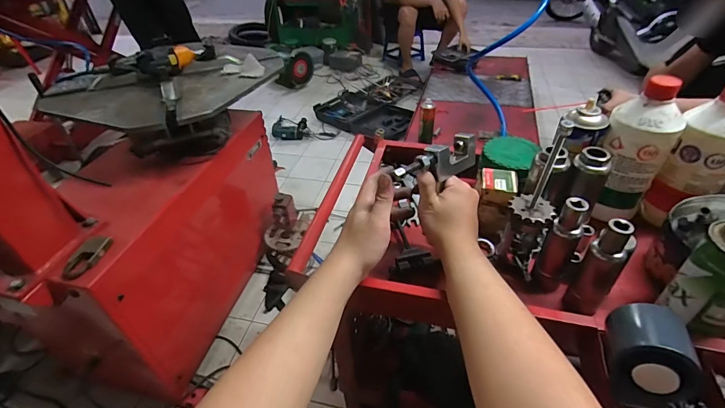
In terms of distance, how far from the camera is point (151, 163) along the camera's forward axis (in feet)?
3.386

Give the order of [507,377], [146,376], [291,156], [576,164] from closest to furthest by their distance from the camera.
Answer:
[507,377] → [576,164] → [146,376] → [291,156]

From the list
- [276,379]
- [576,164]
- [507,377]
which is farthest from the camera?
[576,164]

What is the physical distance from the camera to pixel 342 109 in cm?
257.5

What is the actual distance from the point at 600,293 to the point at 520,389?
0.785 ft

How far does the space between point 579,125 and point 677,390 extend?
38.7 cm

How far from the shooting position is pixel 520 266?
1.771ft

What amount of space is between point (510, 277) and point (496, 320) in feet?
0.679

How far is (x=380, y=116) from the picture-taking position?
2.465 meters

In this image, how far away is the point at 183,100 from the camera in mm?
1003

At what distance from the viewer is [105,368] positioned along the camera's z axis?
1.005 meters

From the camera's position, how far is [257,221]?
1539 mm

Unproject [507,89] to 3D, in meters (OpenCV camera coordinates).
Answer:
(0.922, -0.728, 2.380)

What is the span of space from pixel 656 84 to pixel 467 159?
273mm

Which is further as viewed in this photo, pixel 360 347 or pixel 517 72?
pixel 517 72

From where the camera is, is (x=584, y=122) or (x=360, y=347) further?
(x=360, y=347)

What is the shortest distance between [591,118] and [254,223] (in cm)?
127.6

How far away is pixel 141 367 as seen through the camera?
41.59 inches

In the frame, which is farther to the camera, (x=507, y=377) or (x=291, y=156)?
(x=291, y=156)

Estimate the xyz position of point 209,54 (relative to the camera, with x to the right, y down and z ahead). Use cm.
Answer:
(-47.4, -46.4, 116.2)

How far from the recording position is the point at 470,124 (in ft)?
7.033

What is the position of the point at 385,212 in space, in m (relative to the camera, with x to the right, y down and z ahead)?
(0.028, 0.010, 0.442)
